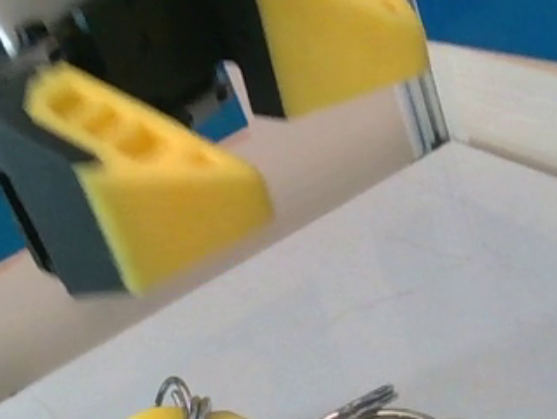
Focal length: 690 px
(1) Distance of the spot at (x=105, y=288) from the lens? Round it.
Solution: 16 centimeters.
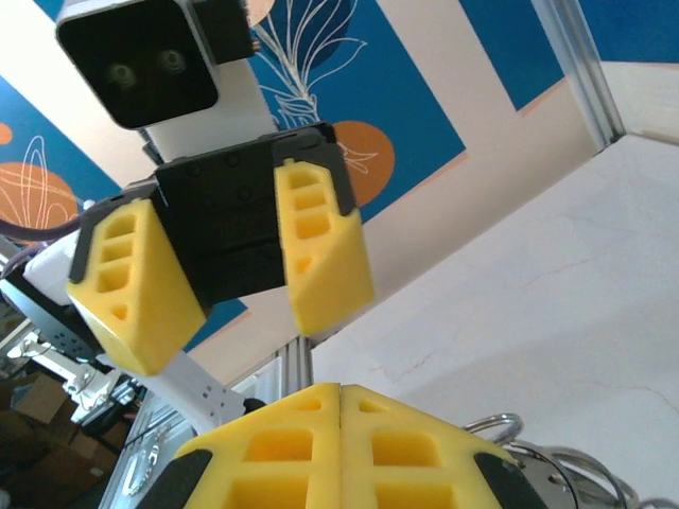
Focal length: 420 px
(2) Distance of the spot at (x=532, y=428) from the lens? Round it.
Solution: 46 centimeters.
